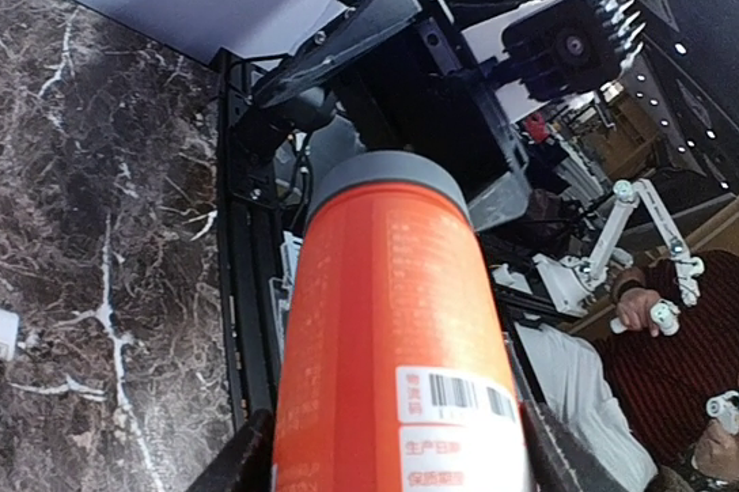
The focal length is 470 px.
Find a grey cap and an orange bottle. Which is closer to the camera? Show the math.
Grey cap: at (374, 167), depth ≈ 13.1 cm
Orange bottle: at (398, 407), depth ≈ 6.9 cm
Compare the depths: 6.9 < 13.1
Closer to the camera: orange bottle
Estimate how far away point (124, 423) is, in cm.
26.6
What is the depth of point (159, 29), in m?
0.637
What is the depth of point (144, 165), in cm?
43.7
